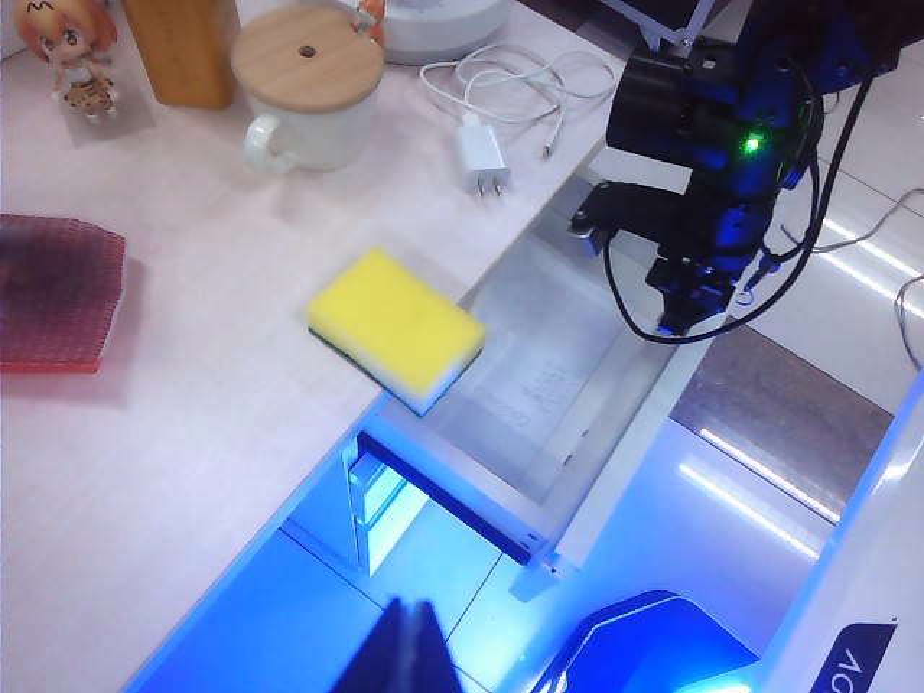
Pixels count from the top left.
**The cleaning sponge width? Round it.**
0.07m.

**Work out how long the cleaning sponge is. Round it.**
0.11m.

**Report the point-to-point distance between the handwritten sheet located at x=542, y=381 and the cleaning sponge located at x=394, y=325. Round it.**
0.25m.

